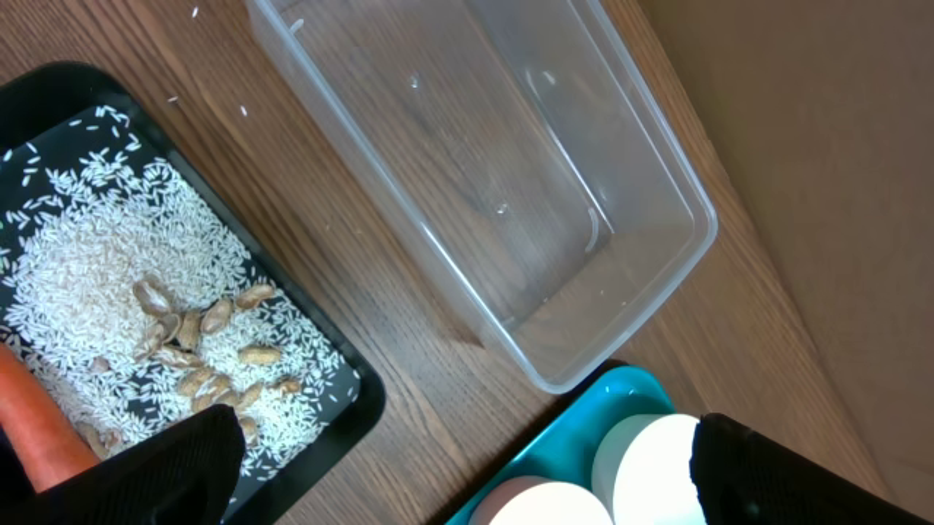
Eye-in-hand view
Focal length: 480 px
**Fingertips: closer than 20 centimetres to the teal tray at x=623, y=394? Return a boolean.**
False

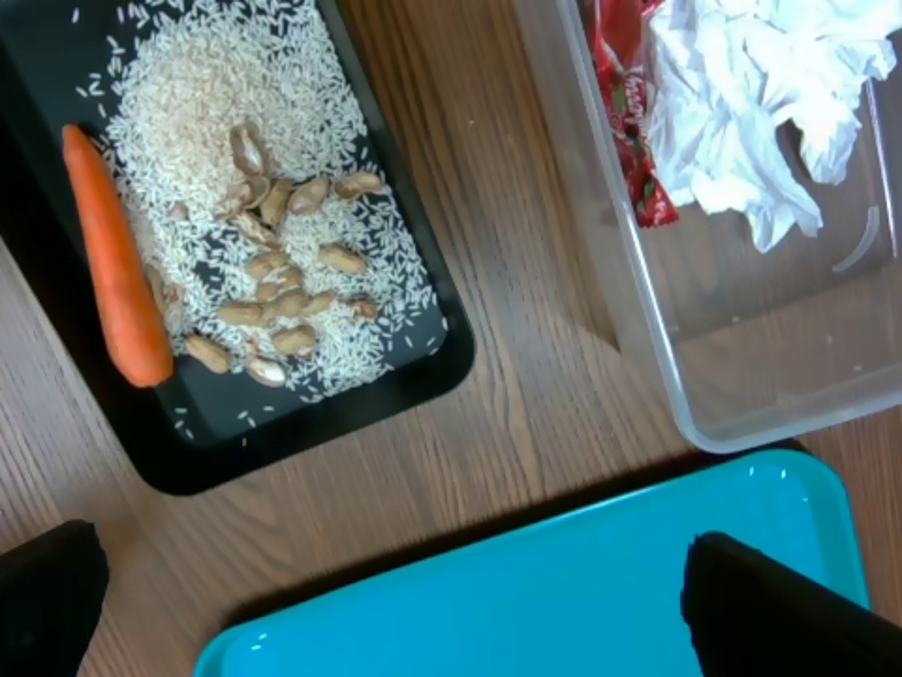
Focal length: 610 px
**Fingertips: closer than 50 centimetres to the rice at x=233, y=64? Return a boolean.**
True

